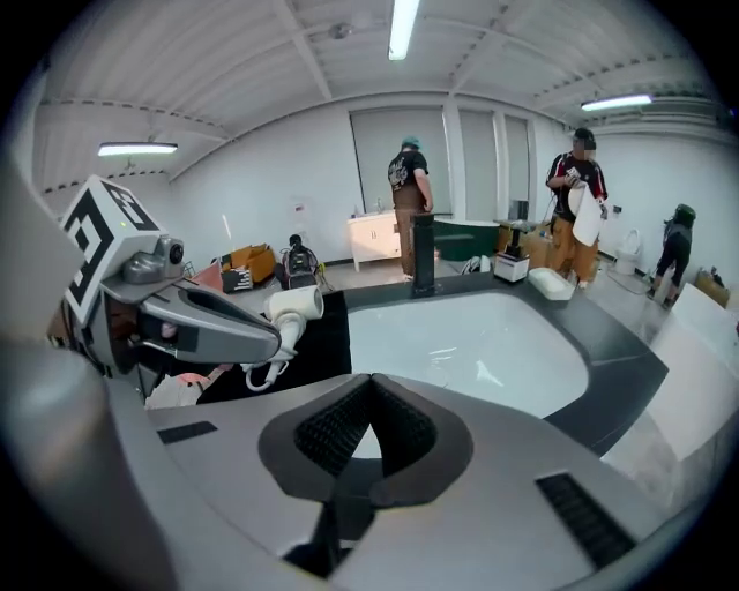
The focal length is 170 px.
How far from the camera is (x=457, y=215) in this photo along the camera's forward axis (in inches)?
106.23

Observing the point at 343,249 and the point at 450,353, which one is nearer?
the point at 450,353

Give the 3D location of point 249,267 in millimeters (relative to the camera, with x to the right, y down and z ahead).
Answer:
(-1957, -360, 2500)

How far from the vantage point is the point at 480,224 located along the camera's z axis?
2.259 meters

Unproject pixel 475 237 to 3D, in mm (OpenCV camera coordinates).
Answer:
(1494, -750, 2247)

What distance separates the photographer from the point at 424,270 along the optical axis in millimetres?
407

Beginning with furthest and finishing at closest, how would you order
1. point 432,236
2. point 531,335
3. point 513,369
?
point 432,236 > point 531,335 > point 513,369

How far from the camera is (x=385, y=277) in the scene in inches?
92.25

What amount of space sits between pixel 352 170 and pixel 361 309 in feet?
9.290

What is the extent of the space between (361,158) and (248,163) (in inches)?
79.08

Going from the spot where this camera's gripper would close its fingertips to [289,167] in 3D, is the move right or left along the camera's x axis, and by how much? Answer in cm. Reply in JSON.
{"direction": "left", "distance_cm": 133.9}

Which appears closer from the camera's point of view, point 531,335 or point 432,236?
point 531,335

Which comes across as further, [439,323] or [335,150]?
[335,150]

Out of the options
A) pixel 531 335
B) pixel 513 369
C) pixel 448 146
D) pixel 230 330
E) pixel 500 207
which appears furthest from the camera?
pixel 500 207

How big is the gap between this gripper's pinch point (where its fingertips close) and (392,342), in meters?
0.220

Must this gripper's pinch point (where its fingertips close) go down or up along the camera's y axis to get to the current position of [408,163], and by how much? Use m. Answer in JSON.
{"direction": "up", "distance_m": 1.162}

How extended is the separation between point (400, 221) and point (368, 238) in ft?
2.671

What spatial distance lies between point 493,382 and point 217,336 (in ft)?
1.061

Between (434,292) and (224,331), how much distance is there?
1.350 feet

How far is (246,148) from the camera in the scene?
2180mm

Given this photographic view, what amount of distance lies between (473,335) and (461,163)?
10.526 ft

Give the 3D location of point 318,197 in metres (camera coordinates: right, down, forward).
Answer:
(-0.868, -1.505, 2.627)

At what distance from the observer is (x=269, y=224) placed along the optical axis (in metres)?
2.798

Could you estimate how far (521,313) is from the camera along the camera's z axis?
30.5 centimetres

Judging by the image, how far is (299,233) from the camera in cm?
263.7

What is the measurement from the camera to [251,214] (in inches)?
106.42

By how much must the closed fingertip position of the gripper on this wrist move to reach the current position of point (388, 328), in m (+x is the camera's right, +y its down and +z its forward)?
(0.042, 0.026, 0.240)
